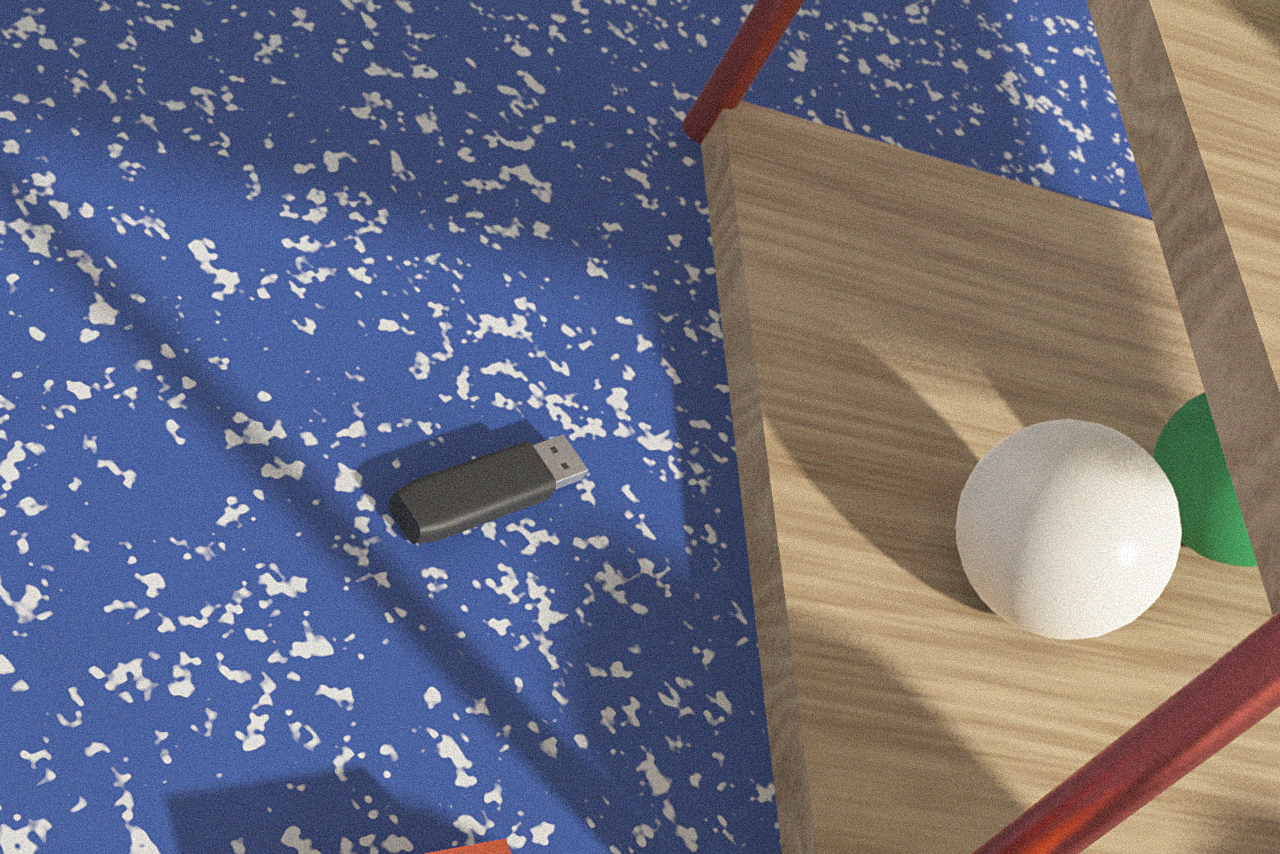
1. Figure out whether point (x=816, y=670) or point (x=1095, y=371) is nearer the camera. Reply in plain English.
The closer one is point (x=816, y=670).
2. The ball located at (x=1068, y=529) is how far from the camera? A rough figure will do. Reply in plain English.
About 47 centimeters.
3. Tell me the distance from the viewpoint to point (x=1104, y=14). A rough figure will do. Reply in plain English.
Looks like 40 centimeters.
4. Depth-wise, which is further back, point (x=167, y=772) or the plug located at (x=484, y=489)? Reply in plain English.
The plug located at (x=484, y=489), I'd say.
